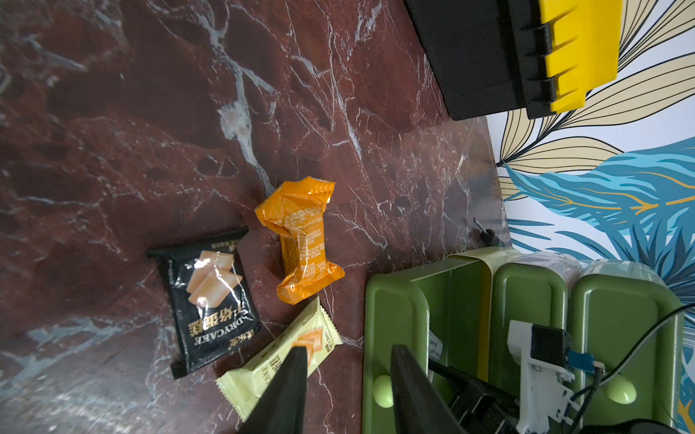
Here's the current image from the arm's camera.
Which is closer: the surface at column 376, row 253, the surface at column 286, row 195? the surface at column 286, row 195
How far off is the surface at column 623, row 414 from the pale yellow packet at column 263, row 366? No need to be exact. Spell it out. thirty-four centimetres
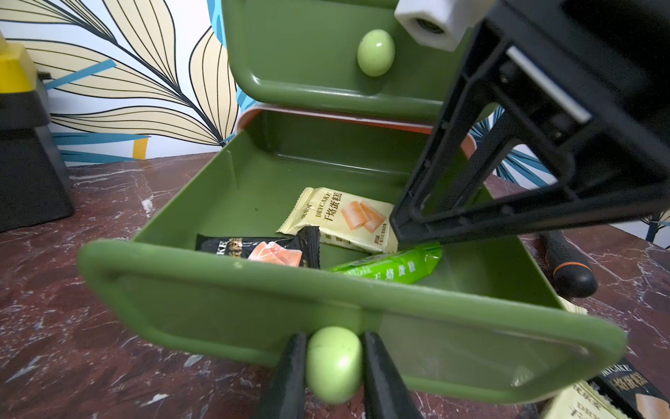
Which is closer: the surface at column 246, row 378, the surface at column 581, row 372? the surface at column 581, row 372
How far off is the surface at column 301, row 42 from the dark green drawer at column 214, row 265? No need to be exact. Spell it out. fourteen centimetres
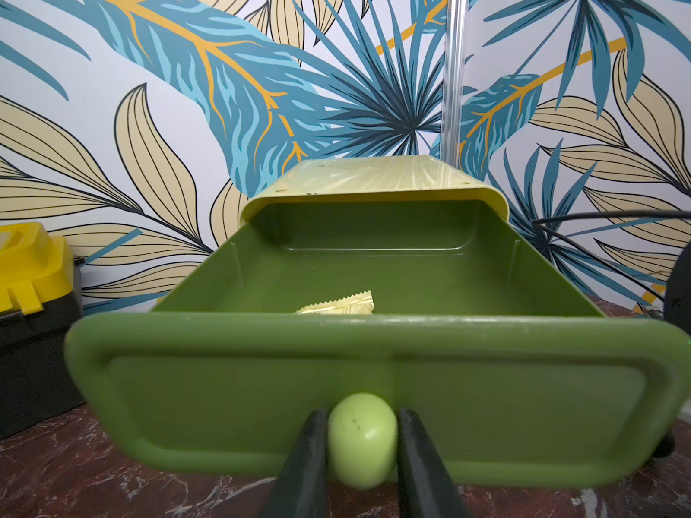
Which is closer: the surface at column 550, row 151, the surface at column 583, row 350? the surface at column 583, row 350
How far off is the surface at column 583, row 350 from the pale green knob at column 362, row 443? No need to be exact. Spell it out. seven centimetres
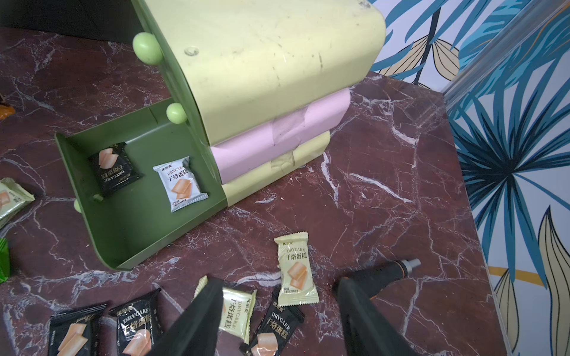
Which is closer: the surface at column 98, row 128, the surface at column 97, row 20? the surface at column 98, row 128
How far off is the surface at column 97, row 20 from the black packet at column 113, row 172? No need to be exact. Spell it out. thirty-two centimetres
